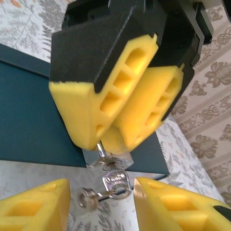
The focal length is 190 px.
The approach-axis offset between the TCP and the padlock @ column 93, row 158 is 0.010 m.
